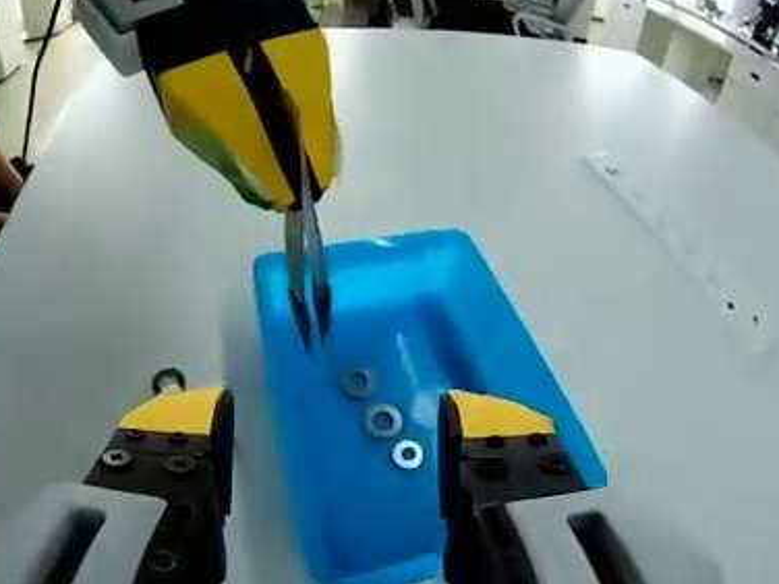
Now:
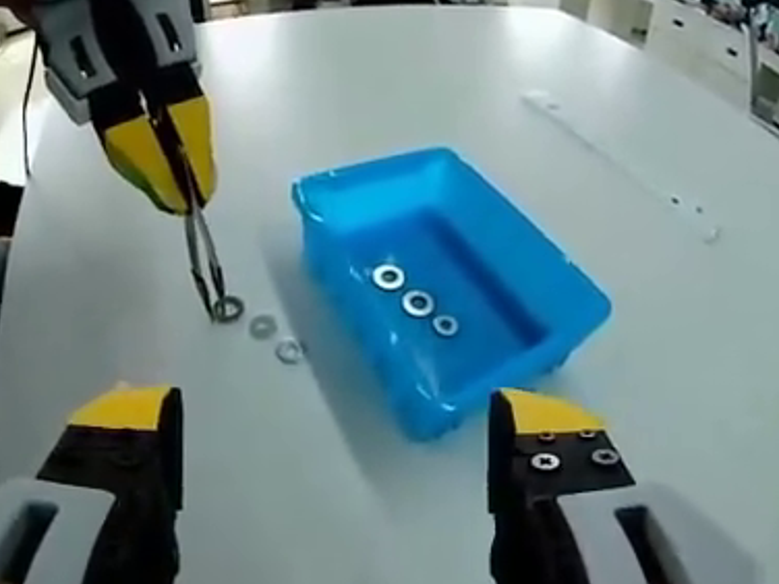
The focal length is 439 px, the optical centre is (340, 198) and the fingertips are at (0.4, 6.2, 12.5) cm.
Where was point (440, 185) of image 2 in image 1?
[447, 272]
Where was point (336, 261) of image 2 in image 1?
[290, 364]
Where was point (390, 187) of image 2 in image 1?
[385, 271]
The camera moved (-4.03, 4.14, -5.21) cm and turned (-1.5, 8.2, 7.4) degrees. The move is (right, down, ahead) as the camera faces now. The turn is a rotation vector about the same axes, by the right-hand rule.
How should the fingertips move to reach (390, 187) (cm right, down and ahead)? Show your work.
In image 1: (385, 271)
Lens distortion: small
Without the rotation = (385, 271) rotated by (1.5, -8.2, -7.4) degrees = (330, 257)
Disparity in y = 257 − 187 = 70 px
Pixels from centre = 257 − 198 = 59 px
Depth = (focal length × move down − pixels from centre × move ahead) ÷ disparity = (439 × 4.14 − 59 × (-5.21)) ÷ 70 = (1817.46 − (-307.39)) ÷ 70 = 2124.85 ÷ 70 = 30.4 cm
Right of the camera = (x − centre x) × depth ÷ focal length = (390 − 340) × 30.4 ÷ 439 = 3.5 cm
Down from the camera = (y − centre y) × depth ÷ focal length = (187 − 198) × 30.4 ÷ 439 = -0.8 cm
From the fingertips = (right, down, depth) − fingertips = (3.5, -0.8, 30.4) − (0.4, 6.2, 12.5) = (3.1, -7.0, 17.9) cm
Would the fingertips close on that exact spot? no
